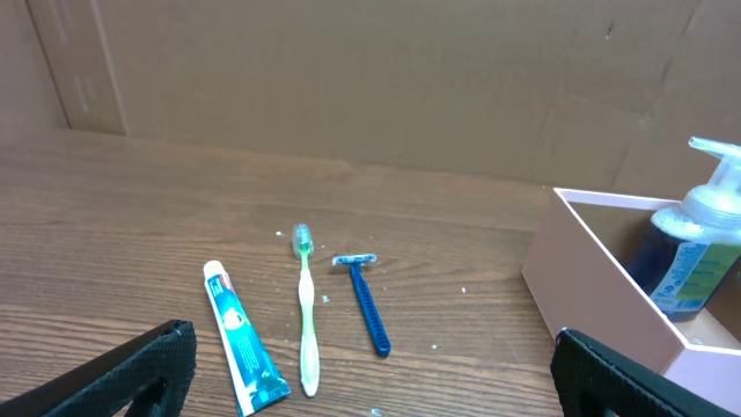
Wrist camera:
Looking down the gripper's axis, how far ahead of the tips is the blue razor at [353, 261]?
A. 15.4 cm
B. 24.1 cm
B
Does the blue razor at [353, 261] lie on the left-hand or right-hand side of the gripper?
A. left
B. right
A
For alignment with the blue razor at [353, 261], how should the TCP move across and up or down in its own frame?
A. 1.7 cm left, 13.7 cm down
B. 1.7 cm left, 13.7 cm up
A
